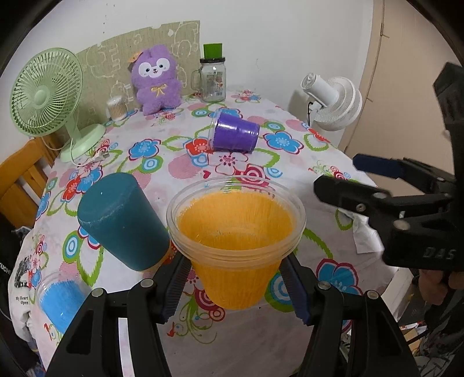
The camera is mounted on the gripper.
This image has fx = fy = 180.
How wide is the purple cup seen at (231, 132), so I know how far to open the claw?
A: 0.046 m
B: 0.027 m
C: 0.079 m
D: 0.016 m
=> C
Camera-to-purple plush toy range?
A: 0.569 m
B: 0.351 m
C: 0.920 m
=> B
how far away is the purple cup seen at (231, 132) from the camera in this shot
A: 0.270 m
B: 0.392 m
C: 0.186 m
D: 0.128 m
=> A
